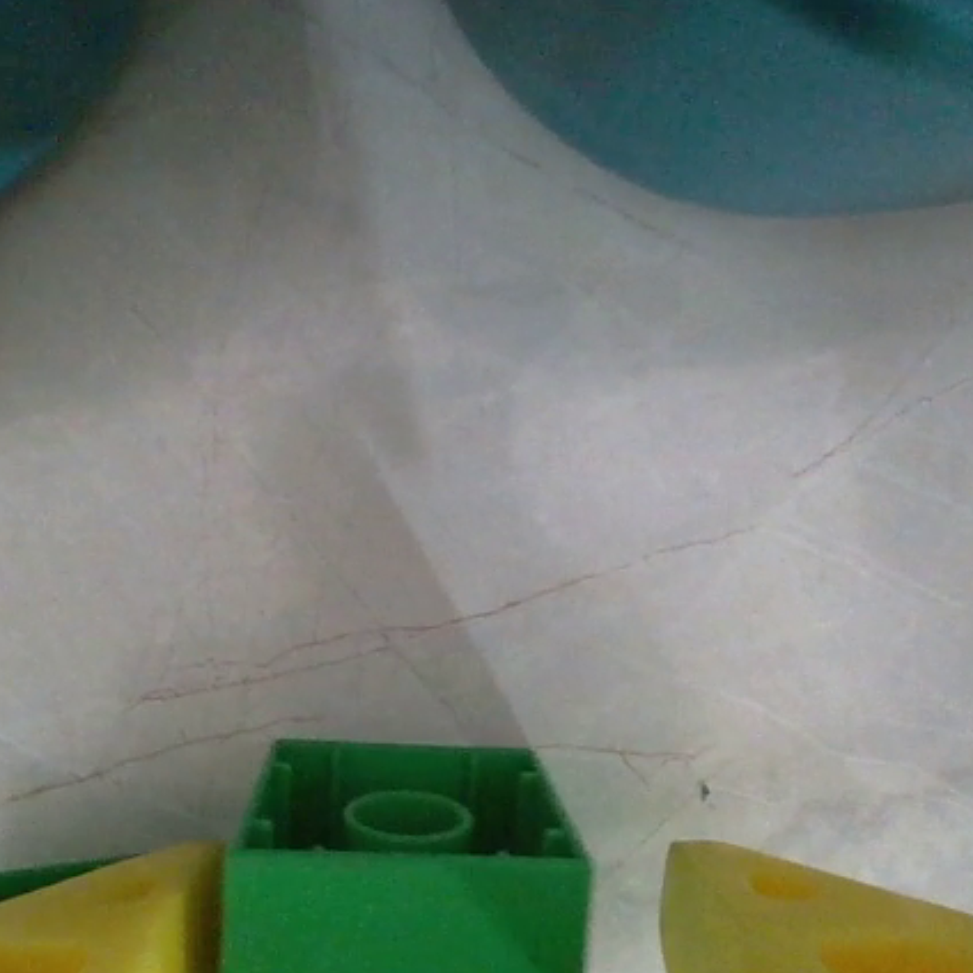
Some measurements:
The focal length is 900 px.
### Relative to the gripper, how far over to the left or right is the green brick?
left: 0.004 m

